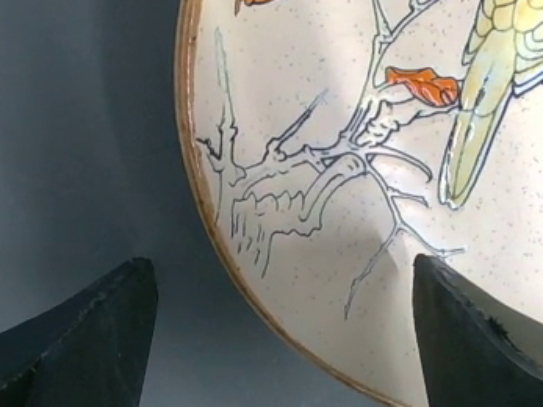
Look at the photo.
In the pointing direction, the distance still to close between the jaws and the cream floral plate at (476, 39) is 5 centimeters.
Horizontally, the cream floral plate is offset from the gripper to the right.
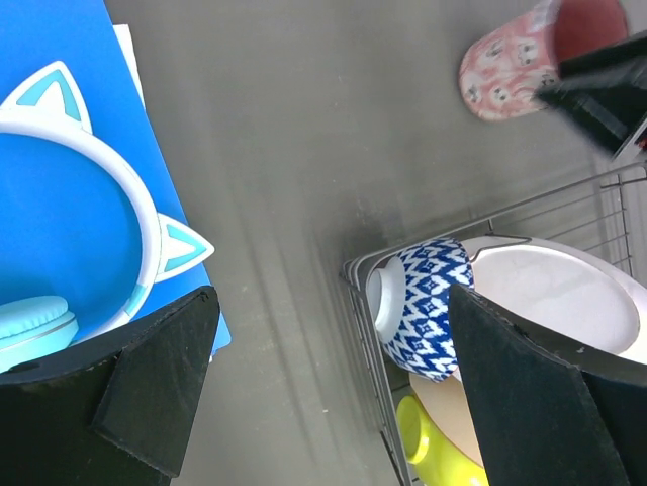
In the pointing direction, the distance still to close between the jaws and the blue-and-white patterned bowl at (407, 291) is 8 centimeters.
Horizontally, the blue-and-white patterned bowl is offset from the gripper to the right.
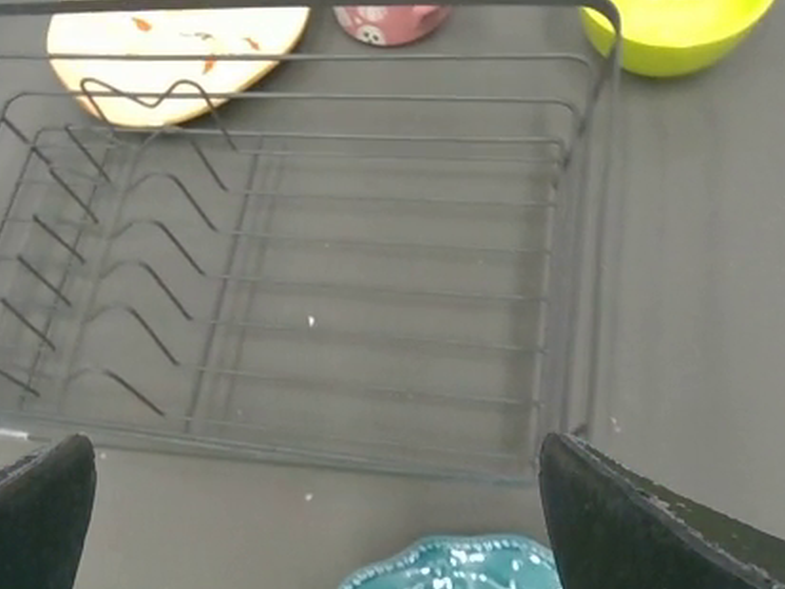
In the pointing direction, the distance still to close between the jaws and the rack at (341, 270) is 25 centimeters.
